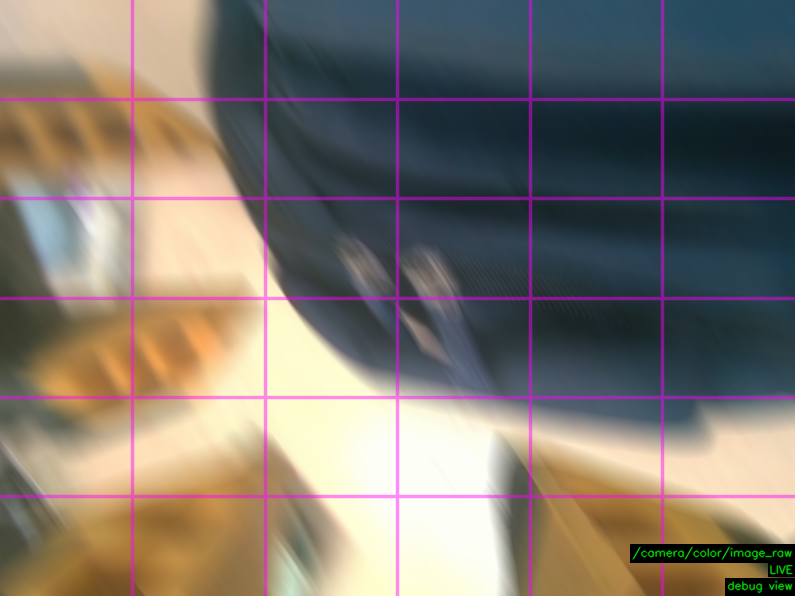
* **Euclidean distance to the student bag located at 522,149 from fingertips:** 3.6 inches.
